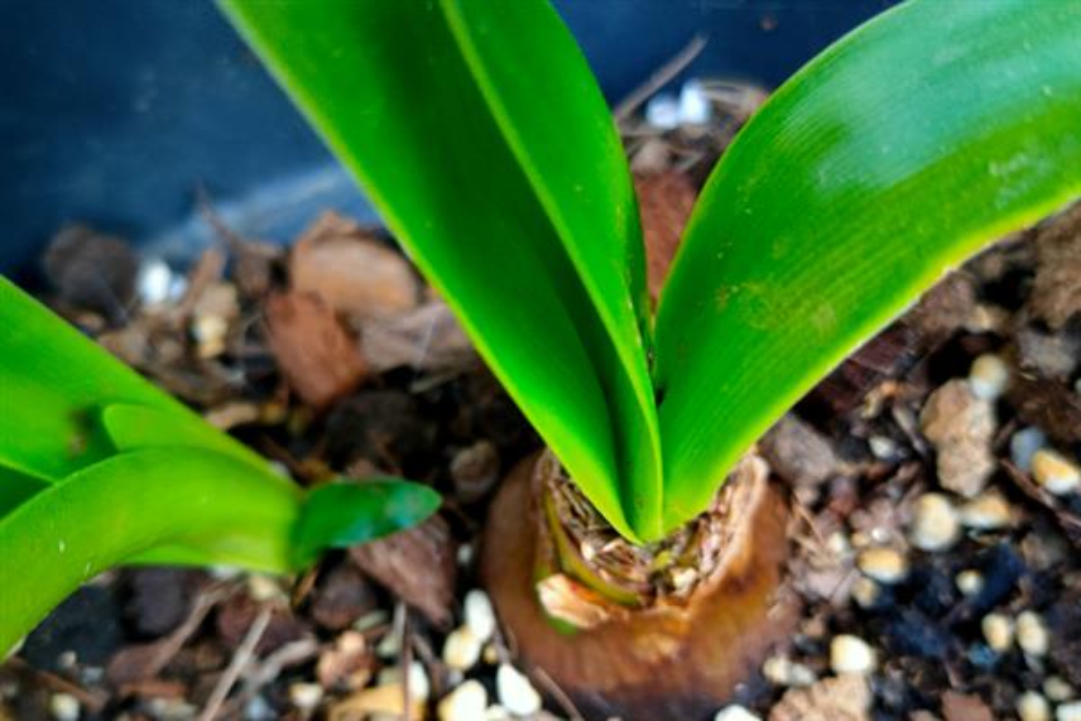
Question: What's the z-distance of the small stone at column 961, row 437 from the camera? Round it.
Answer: Depth: 17 inches.

